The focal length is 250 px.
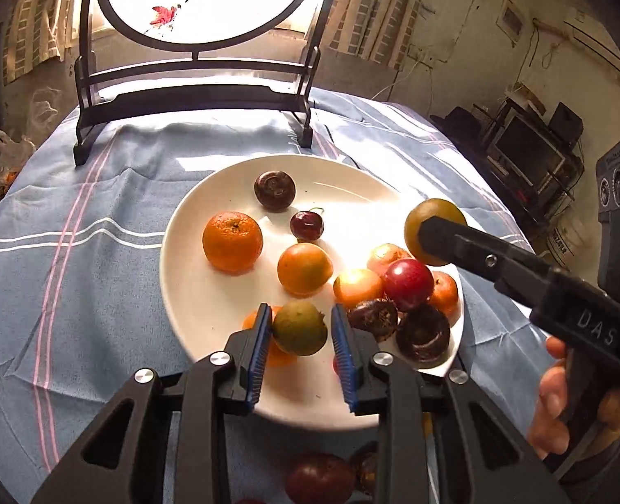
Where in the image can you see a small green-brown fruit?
(299, 333)

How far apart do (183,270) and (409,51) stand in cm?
130.6

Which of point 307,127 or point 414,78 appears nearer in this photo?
point 307,127

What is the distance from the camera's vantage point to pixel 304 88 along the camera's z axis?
32.8cm

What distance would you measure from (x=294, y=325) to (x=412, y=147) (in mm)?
496

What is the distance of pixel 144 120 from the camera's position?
0.291m

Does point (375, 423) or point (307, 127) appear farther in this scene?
point (307, 127)

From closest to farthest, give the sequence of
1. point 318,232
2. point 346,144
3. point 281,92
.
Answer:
point 318,232 < point 281,92 < point 346,144

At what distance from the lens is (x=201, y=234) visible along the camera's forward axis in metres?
0.187

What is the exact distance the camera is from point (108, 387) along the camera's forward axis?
107 mm

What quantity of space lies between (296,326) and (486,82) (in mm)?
1717

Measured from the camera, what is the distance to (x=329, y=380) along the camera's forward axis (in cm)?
15.6

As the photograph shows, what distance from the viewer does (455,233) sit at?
0.326 feet

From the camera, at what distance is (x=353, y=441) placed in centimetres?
13.7

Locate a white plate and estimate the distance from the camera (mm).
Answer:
[205,300], 164 mm

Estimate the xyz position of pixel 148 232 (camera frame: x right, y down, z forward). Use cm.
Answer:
(-14.5, -1.7, 19.4)

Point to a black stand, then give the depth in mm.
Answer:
[197,87], 282 mm

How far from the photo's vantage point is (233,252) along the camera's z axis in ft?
0.552

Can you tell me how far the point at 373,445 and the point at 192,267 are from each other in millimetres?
180

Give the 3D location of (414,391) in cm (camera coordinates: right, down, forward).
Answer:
(3.1, 4.1, 6.2)
